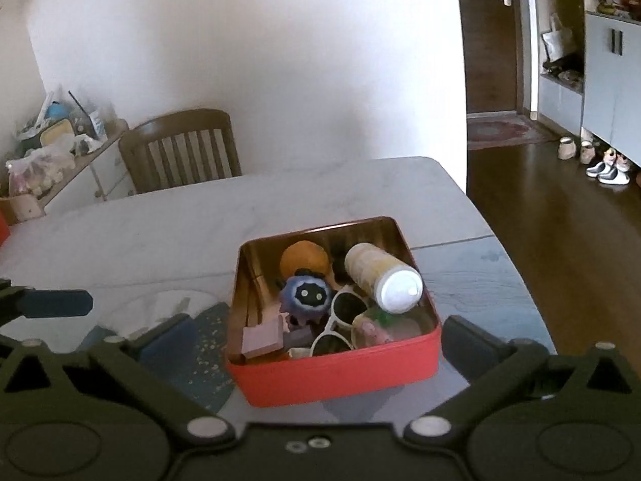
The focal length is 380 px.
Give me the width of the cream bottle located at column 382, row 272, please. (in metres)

Roughly 0.042 m

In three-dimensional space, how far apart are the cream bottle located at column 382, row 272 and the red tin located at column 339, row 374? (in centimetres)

Roughly 9.4 cm

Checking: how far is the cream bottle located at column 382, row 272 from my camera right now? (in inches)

Roughly 12.7 in

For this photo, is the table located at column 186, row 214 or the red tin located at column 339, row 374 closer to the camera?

The red tin

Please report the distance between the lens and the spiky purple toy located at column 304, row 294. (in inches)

Roughly 14.2 in

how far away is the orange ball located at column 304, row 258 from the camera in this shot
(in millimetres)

Roughly 404 mm

